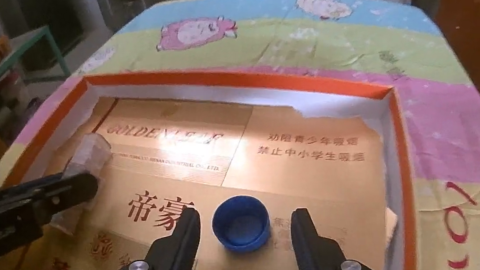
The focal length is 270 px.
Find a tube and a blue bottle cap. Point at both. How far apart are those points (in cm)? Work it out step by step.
Tube: pixel (90, 153), depth ≈ 18.3 cm
Blue bottle cap: pixel (240, 225), depth ≈ 14.5 cm
Offset across the image ≈ 12.2 cm
Depth offset = 18.3 − 14.5 = 3.8 cm
Total distance = √(offset across the image² + depth offset²) = √(12.2² + 3.8²) = 12.8 cm
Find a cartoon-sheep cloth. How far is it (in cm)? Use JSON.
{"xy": [296, 41], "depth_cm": 30.2}
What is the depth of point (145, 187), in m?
0.18
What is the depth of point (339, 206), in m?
0.15
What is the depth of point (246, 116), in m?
0.22
